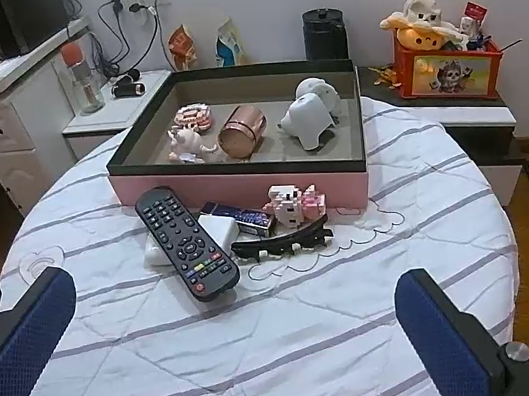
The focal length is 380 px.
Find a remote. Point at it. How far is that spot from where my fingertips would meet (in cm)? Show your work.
Where the fingertips would meet: pixel (235, 269), depth ≈ 12.9 cm
Remote: pixel (203, 266), depth ≈ 31.8 cm
Forward = object depth − fingertip depth = 31.8 − 12.9 = 18.9 cm
Right of the fingertips ≈ -2.6 cm
Down from the fingertips ≈ 5.1 cm
Total distance = √(forward² + right² + down²) = √(18.9² + (-2.6)² + 5.1²) = 19.7 cm
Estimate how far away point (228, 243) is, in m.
0.35
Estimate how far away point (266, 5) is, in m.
1.22
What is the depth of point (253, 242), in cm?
34.7
